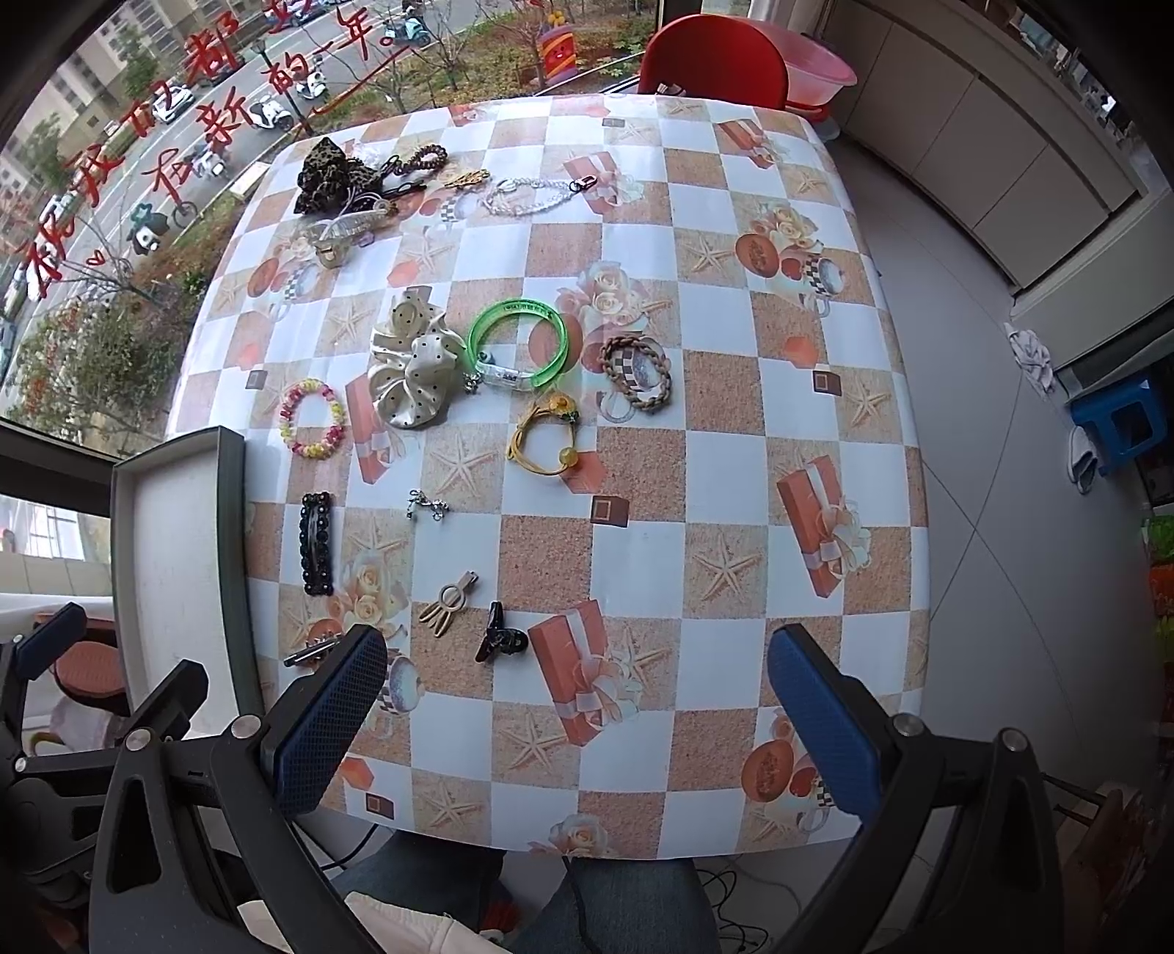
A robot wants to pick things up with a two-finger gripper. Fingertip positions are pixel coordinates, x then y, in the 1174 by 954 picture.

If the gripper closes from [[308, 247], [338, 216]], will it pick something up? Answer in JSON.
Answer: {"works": true}

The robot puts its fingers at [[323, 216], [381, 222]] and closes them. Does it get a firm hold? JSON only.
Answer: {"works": false, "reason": "slips"}

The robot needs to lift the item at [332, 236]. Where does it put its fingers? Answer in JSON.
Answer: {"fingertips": [[324, 270], [356, 211]]}

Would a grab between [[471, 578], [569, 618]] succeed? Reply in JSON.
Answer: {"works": false, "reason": "misses"}

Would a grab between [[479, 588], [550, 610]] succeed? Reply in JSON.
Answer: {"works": false, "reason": "slips"}

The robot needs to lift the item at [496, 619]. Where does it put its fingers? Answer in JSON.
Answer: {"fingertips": [[469, 626], [539, 649]]}

